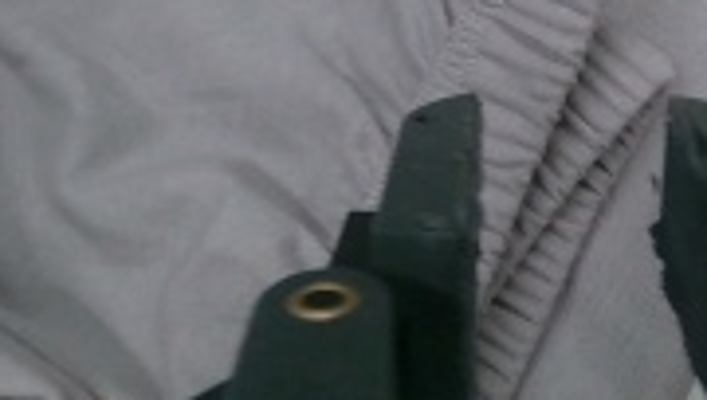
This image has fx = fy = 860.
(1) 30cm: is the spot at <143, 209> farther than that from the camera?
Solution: no
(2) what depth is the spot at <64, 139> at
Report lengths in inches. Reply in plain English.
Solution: The spot at <64, 139> is at a depth of 7.6in.
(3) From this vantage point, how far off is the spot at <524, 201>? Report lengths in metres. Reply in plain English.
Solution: Looking through the camera, the spot at <524, 201> is about 0.165m away.
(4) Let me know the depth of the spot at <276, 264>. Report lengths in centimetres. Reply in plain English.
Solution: Along the camera's viewing axis, the spot at <276, 264> is 17.6cm out.
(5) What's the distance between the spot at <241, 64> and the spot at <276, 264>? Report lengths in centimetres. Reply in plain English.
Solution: The spot at <241, 64> and the spot at <276, 264> are 4.4cm apart.
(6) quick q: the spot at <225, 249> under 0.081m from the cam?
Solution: no
